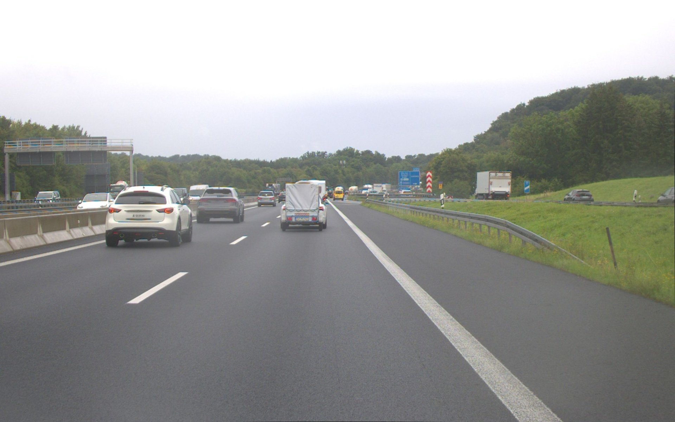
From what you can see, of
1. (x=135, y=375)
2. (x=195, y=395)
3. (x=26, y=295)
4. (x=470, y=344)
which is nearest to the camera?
(x=195, y=395)

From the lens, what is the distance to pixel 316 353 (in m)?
11.1

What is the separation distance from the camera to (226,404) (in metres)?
8.69

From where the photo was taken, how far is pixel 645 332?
13.1m

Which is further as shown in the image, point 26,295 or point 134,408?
point 26,295

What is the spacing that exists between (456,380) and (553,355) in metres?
1.86

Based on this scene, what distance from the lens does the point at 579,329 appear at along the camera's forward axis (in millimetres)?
13302

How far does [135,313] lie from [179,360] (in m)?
4.10

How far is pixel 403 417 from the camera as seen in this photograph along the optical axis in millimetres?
8126

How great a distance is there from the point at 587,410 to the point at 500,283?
11490 mm

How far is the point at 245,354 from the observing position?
11.2 metres

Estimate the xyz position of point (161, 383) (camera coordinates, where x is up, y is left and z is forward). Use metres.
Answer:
(-1.39, 1.38, 9.54)

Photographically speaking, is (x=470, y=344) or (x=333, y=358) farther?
(x=470, y=344)

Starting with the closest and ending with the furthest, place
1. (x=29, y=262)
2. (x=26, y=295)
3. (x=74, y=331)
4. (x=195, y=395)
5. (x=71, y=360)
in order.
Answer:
(x=195, y=395), (x=71, y=360), (x=74, y=331), (x=26, y=295), (x=29, y=262)

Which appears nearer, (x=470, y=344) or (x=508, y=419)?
(x=508, y=419)

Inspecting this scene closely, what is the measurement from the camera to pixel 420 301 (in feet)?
53.9

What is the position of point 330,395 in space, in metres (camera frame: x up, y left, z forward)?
(-1.38, 0.04, 8.91)

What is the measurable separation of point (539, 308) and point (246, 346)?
5179mm

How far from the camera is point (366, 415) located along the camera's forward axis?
27.2 ft

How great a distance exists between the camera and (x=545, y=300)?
55.0ft

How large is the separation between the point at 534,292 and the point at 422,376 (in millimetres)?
8557

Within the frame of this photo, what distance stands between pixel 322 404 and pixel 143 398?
1349 mm

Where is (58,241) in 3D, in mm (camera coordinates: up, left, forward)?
(-929, 7417, 32275)
